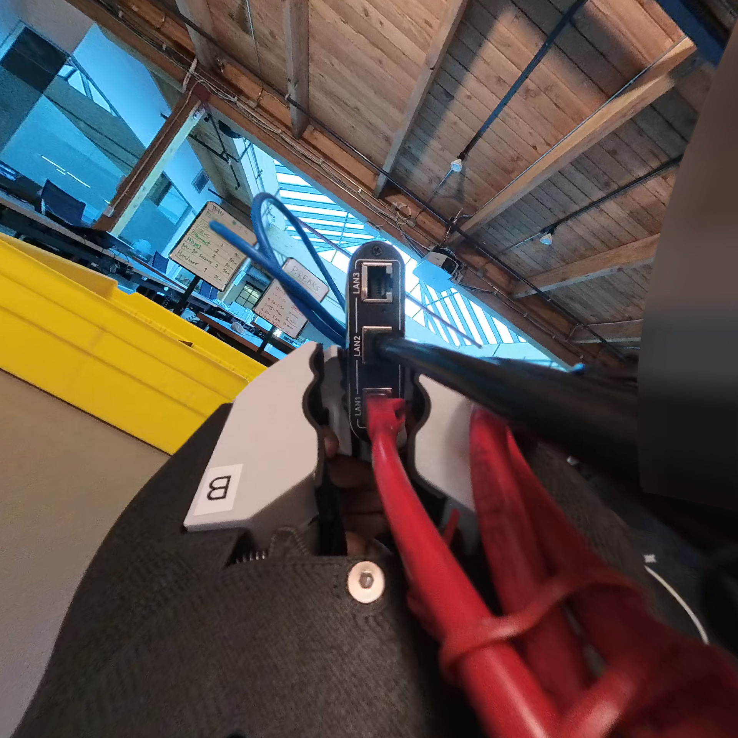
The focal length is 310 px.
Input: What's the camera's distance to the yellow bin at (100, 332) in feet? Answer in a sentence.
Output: Along the camera's viewing axis, the yellow bin at (100, 332) is 0.9 ft out.
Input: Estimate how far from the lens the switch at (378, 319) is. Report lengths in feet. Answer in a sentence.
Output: The camera sees the switch at (378, 319) at a depth of 0.4 ft.
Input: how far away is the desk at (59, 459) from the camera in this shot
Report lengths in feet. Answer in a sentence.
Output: The camera depth at the desk at (59, 459) is 0.7 ft.
